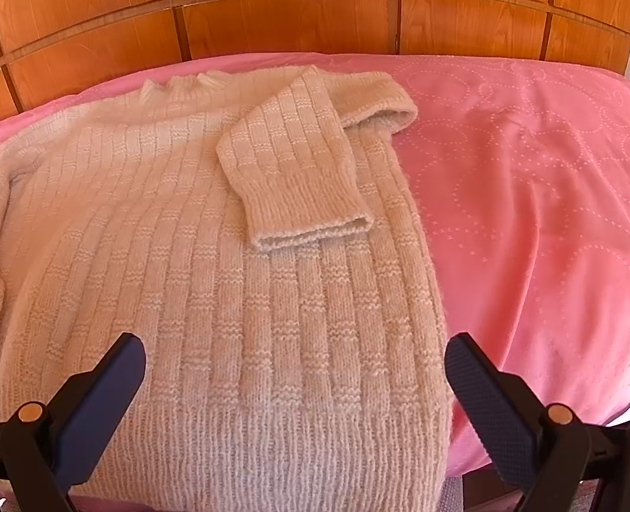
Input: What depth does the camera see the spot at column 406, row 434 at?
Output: 18.2 centimetres.
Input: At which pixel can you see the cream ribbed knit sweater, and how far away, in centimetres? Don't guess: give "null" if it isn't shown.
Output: column 199, row 289, 22.4 centimetres
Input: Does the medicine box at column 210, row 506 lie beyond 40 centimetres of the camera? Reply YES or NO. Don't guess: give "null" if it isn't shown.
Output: null
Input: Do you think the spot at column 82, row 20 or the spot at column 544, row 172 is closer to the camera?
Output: The spot at column 544, row 172.
